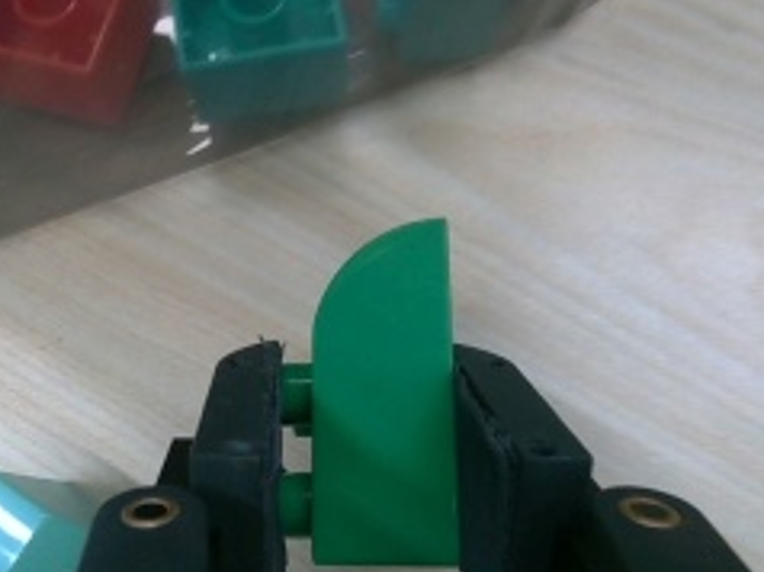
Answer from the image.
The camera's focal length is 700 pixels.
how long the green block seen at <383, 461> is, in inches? 1.7 in
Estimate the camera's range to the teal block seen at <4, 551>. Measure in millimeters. 105 mm
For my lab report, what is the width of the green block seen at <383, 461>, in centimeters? 1.8 cm
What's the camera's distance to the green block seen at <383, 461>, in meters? 0.089 m
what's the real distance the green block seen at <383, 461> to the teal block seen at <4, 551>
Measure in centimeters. 6.0 cm
